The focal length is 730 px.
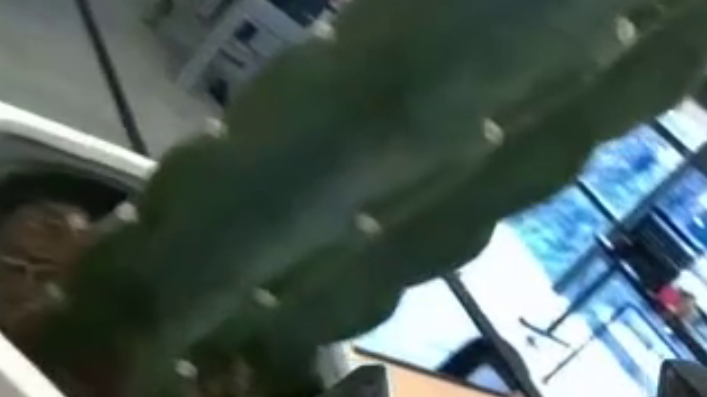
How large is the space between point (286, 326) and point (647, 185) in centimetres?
457.2

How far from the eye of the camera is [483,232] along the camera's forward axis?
0.564 feet

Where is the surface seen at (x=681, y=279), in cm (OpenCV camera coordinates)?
(193.7, 47.1, 406.7)

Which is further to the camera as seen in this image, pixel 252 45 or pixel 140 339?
pixel 252 45

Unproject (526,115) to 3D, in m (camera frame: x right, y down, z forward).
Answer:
(0.034, -0.016, 0.141)

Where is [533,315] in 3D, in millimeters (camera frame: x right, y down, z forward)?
(1139, 739, 4474)

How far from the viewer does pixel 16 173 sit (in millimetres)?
195

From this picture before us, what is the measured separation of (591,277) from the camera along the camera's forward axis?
436.4 cm

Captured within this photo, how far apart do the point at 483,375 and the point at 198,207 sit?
24.34 inches

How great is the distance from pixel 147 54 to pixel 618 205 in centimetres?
281.3

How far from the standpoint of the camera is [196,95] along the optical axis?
141.29 inches

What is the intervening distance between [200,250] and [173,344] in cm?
2.2

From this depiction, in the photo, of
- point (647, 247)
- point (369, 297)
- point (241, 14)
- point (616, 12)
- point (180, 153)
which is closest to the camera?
point (616, 12)

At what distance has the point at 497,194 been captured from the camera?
0.549ft

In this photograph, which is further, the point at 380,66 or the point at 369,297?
the point at 369,297

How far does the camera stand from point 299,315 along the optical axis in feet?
0.592

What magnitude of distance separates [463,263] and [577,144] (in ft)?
0.130

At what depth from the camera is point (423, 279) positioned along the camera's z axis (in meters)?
0.178

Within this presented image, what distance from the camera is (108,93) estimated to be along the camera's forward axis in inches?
116.66

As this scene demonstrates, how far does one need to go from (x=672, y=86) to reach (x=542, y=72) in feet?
0.131

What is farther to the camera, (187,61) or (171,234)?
(187,61)

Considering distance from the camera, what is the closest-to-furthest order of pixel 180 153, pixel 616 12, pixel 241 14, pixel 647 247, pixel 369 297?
1. pixel 616 12
2. pixel 180 153
3. pixel 369 297
4. pixel 241 14
5. pixel 647 247

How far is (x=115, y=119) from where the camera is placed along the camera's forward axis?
2.787m
